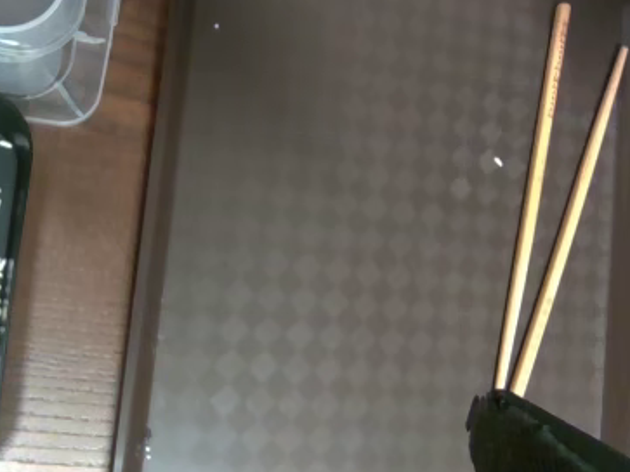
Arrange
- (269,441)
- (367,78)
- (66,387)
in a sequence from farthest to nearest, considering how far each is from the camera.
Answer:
(367,78)
(269,441)
(66,387)

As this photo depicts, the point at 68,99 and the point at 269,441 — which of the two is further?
the point at 269,441

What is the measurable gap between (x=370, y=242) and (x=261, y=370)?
0.296 ft

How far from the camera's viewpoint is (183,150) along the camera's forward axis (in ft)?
0.899

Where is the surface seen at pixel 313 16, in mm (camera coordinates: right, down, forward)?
(-2, -119, 305)

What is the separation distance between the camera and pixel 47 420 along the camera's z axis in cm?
24.6

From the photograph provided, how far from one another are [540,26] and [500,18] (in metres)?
0.028

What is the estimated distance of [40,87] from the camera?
0.242 metres

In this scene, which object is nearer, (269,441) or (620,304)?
(269,441)

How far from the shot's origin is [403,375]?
12.50 inches

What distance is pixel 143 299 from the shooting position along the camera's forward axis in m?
0.263

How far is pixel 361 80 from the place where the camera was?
0.315 metres

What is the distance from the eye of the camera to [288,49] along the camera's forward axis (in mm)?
298

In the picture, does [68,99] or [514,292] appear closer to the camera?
[68,99]

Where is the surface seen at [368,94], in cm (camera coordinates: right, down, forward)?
(2.8, -7.8, 31.6)

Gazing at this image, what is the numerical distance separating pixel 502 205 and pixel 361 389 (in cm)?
13.5

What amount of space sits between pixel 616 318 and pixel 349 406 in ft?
0.595

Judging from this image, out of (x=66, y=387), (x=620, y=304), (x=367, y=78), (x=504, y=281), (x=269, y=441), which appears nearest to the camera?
(x=66, y=387)

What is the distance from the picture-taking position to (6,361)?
0.240m

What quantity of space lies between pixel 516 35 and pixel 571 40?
0.040 meters

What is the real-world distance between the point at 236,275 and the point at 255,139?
70mm

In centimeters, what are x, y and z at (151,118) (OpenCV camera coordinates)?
(-8.1, -5.8, 26.9)

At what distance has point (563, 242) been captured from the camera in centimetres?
35.8
